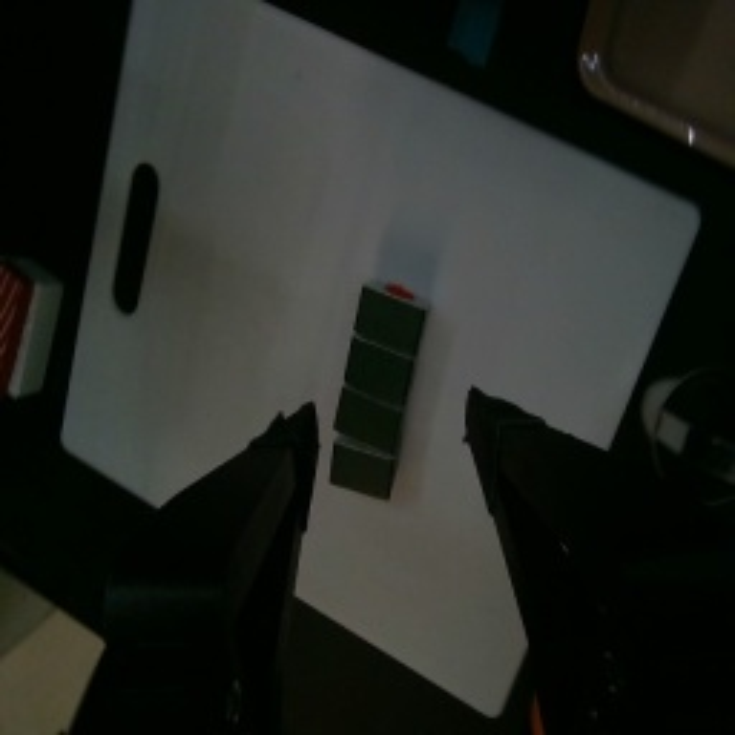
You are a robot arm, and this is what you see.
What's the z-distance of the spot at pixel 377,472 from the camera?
25 centimetres.
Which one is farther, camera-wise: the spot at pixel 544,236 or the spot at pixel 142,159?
The spot at pixel 142,159.
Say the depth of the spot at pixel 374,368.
24 centimetres.
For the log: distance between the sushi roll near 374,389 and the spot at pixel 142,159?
19 centimetres.
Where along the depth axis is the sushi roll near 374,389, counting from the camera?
24 centimetres.
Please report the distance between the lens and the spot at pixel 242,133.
27 centimetres.
